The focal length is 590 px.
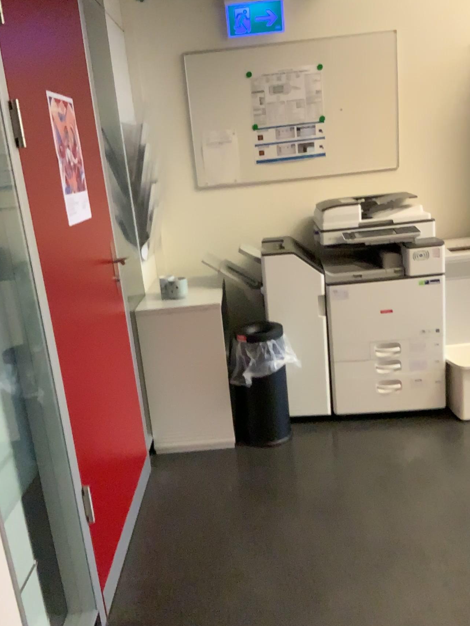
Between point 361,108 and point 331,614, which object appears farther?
point 361,108

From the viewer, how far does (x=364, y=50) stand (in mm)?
3340

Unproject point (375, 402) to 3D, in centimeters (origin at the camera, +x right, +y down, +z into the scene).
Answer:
(75, 48, 315)

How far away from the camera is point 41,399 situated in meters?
1.66

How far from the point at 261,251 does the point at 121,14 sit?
1471 millimetres

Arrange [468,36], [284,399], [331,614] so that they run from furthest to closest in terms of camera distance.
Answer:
1. [468,36]
2. [284,399]
3. [331,614]

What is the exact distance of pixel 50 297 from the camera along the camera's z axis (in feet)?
5.67

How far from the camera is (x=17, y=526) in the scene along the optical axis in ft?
5.01

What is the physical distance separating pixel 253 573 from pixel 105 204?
1.52 metres

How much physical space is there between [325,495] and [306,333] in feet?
2.87

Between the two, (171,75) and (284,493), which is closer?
(284,493)

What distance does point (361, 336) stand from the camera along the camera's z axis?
3.06 metres

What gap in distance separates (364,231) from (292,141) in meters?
0.73

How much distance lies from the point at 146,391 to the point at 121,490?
765 mm

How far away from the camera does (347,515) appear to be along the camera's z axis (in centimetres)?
236

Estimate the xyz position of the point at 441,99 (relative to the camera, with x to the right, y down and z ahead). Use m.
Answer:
(1.19, -1.23, 3.41)

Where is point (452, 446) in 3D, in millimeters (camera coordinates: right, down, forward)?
(1038, 639, 2823)

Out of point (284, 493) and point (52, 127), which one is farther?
point (284, 493)

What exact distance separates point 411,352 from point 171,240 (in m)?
1.57

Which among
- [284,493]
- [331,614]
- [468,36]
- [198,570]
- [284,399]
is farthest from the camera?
[468,36]

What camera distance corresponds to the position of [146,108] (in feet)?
11.2

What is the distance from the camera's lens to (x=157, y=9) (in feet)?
10.9

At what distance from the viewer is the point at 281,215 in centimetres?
358
